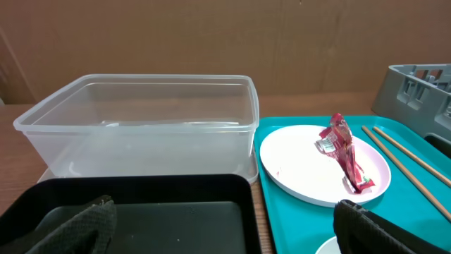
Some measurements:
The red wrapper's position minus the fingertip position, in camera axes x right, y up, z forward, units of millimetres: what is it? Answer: (176, 6, 276)
